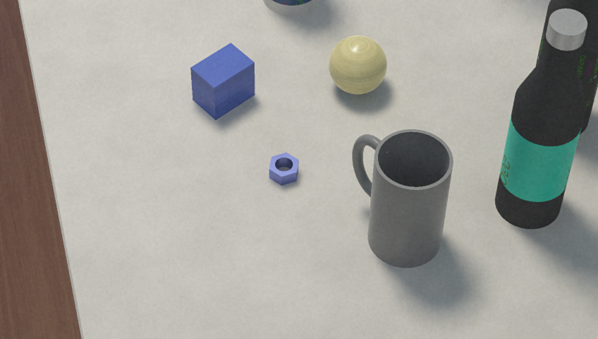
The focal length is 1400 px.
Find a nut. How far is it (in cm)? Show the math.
Position in the image: (285, 162)
Opposite edges: (283, 153), (283, 184)
Apparent span = 184 - 153 = 31 px
Actual span ≈ 3.0 cm
Depth = focal length × actual span / apparent span = 1400 × 3.0 / 31 = 135.5 cm
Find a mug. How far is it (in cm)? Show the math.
Position in the image: (402, 208)
Opposite edges: (399, 130), (415, 266)
Apparent span = √((415 - 399)² + (266 - 130)²) = 137 px
Actual span ≈ 12.5 cm
Depth = focal length × actual span / apparent span = 1400 × 12.5 / 137 = 127.7 cm
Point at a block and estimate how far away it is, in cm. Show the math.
Position in the image: (223, 80)
Opposite edges: (193, 99), (253, 61)
Apparent span = √((253 - 193)² + (99 - 61)²) = 71 px
Actual span ≈ 7.1 cm
Depth = focal length × actual span / apparent span = 1400 × 7.1 / 71 = 140.0 cm
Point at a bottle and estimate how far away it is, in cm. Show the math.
Position in the image: (544, 128)
Opposite edges: (512, 110), (581, 127)
Apparent span = √((581 - 512)² + (127 - 110)²) = 71 px
Actual span ≈ 5.9 cm
Depth = focal length × actual span / apparent span = 1400 × 5.9 / 71 = 116.3 cm
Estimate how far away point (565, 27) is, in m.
1.10
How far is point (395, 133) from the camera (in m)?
1.18
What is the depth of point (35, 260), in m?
2.30
